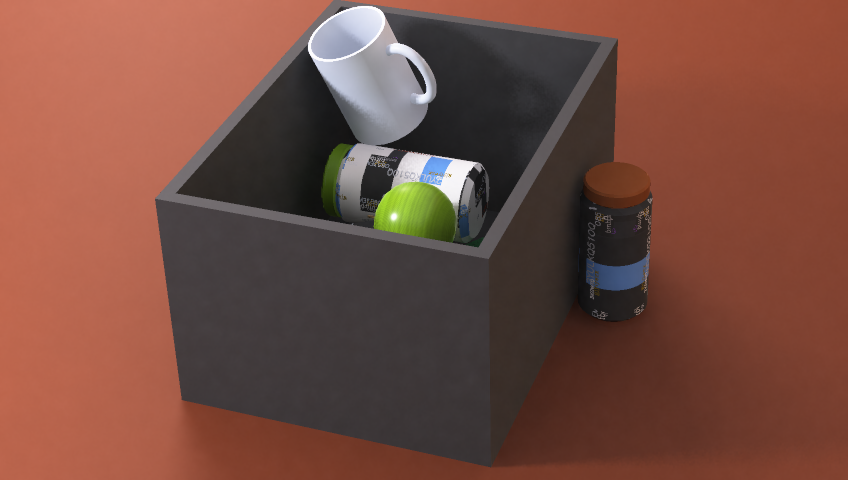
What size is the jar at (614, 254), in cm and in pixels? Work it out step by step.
Actual size ≈ 15.5 cm
Opposite edges: (612, 321), (617, 162)
Size in the image = √((617 − 612)² + (321 − 162)²) = 159 px
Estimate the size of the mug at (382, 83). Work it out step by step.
Actual size ≈ 13.6 cm
Opposite edges: (342, 11), (409, 132)
Size in the image = √((409 − 342)² + (132 − 11)²) = 138 px
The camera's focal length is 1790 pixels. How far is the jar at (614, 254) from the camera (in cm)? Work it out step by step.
Depth = focal length × actual size / size in the image = 1790 × 15.5 / 159 = 174.5 cm
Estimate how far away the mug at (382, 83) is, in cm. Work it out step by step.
Depth = focal length × actual size / size in the image = 1790 × 13.6 / 138 = 176.4 cm
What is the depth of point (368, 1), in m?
2.325
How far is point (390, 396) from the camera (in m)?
1.553
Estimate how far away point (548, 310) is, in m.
1.662
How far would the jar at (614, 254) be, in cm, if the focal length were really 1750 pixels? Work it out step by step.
Depth = focal length × actual size / size in the image = 1750 × 15.5 / 159 = 170.6 cm
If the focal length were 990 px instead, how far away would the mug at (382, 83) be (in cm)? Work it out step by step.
Depth = focal length × actual size / size in the image = 990 × 13.6 / 138 = 97.6 cm
